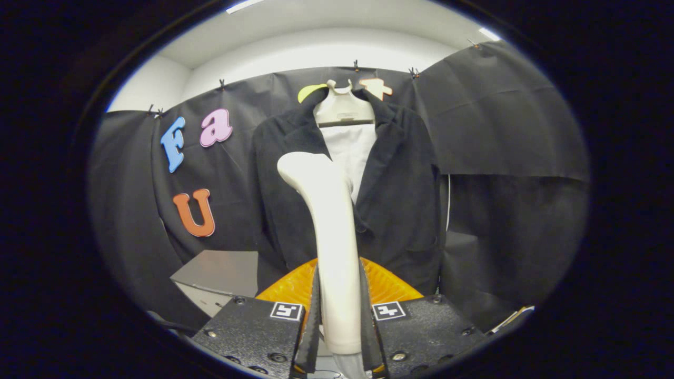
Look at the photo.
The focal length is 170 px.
Give the 3D distance separating the white shirt at [352, 150] and pixel [397, 147]. Measure in inches. 3.7 in
Camera-to-black jacket at [400, 195] range in inches? 13.0 in
How far away does the cream-white garment steamer at [328, 221] sit from the point where this was shot in inches? 5.0 in
What depth would a depth sensor at the camera report for the plain grey box at [218, 274] in inches? 15.0 in
